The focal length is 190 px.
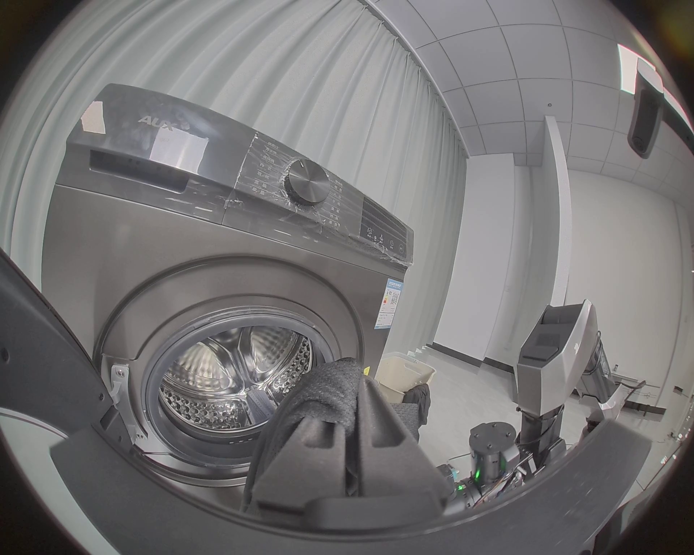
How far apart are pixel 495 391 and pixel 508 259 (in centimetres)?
152.1

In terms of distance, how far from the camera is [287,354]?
1.953 feet

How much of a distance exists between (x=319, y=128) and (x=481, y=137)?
2592 millimetres

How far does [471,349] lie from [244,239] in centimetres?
258.8

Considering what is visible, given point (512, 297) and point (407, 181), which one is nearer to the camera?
point (407, 181)

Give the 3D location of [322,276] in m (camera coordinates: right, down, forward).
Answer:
(-0.035, -0.001, 0.275)

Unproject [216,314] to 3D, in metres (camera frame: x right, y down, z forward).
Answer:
(-0.152, 0.044, 0.191)

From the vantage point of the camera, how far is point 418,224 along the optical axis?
1.451m

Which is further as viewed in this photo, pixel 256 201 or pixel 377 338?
pixel 377 338

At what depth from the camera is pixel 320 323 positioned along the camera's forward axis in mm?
301

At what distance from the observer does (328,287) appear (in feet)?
0.952

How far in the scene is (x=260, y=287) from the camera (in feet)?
0.742

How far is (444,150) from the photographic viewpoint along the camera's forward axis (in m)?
1.663

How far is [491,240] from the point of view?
1997mm

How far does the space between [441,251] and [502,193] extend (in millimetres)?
1381

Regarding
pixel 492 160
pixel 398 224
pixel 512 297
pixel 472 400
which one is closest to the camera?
pixel 398 224

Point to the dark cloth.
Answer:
(319, 390)

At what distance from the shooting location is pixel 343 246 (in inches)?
11.25
